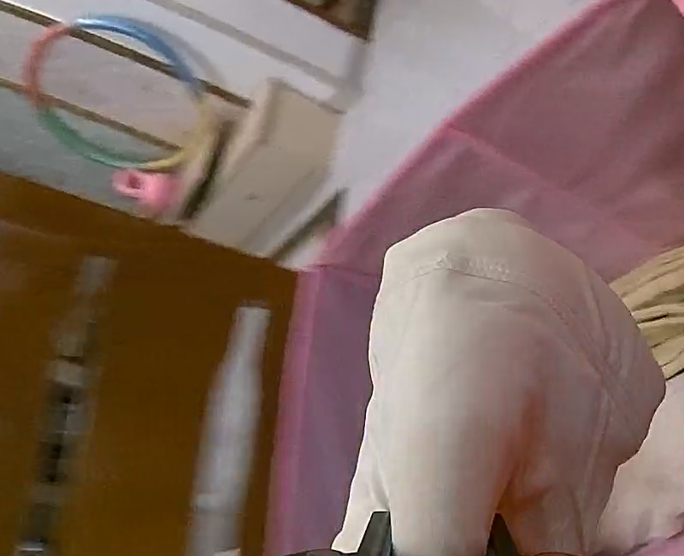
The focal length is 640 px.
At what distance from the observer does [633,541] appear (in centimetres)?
32.6

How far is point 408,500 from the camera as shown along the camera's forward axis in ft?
0.35

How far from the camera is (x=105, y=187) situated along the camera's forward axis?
3109 mm

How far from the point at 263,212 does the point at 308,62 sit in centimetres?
64.4

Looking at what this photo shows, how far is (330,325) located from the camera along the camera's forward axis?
0.35m

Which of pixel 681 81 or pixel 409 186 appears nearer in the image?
pixel 681 81

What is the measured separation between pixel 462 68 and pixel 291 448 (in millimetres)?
1571

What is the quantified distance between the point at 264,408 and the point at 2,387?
16.1 centimetres

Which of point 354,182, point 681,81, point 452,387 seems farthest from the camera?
point 354,182

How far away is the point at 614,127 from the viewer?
28.9 centimetres

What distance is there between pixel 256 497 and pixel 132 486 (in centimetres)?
7.5

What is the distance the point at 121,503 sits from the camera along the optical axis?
0.33m

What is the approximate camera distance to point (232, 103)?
2479mm

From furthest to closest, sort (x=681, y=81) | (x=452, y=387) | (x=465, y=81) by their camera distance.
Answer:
(x=465, y=81) > (x=681, y=81) > (x=452, y=387)

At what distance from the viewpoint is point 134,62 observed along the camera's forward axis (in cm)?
239.0

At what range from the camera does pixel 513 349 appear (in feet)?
0.39

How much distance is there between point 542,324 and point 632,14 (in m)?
0.18

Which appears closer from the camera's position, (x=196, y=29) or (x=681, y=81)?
(x=681, y=81)

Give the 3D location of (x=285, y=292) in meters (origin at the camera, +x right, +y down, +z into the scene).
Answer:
(-0.035, 0.009, 0.398)

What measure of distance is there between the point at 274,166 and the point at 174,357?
2059 millimetres

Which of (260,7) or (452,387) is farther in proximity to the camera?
(260,7)

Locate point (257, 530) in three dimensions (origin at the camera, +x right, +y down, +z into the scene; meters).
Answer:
(-0.053, 0.146, 0.352)

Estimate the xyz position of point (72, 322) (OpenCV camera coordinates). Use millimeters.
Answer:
(-161, 21, 354)
